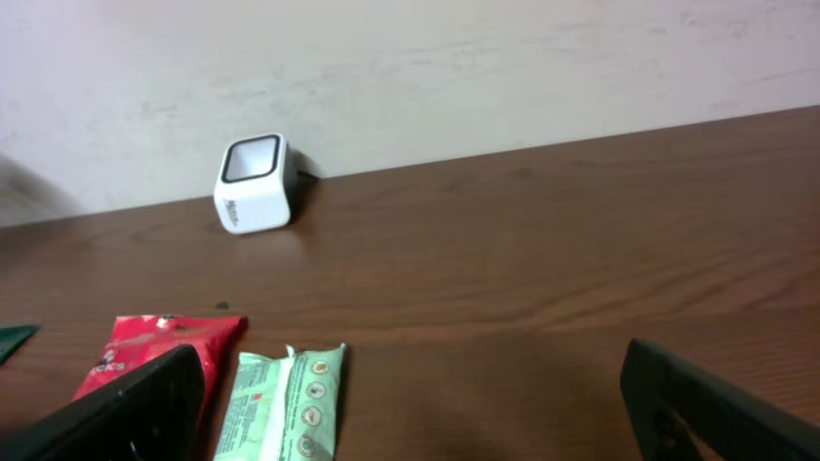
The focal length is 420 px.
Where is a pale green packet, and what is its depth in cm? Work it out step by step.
Location: (279, 416)
Endpoints: (229, 402), (336, 402)
Size in the image = 336 − 229 = 107 px
Real size ≈ 7.0 cm
Depth = focal length × real size ÷ size in the image = 420 × 7.0 ÷ 107 = 27.5 cm
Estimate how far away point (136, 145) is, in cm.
61.9
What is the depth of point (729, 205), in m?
0.398
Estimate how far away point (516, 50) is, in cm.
53.3
